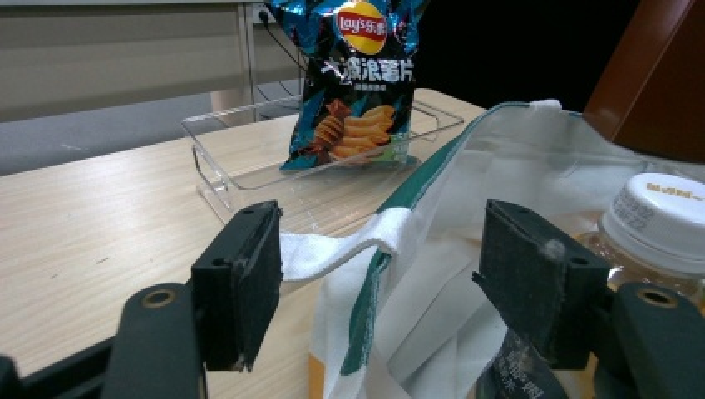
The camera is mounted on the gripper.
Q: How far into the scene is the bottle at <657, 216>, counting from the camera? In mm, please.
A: roughly 103 mm
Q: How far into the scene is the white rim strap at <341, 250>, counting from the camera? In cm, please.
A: roughly 13.8 cm
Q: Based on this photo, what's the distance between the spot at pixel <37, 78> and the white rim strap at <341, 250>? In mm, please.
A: roughly 1560 mm
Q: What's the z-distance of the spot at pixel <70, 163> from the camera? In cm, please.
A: roughly 41.9 cm
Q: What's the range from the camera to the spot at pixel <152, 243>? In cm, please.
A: roughly 31.3 cm
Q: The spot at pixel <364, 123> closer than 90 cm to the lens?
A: yes
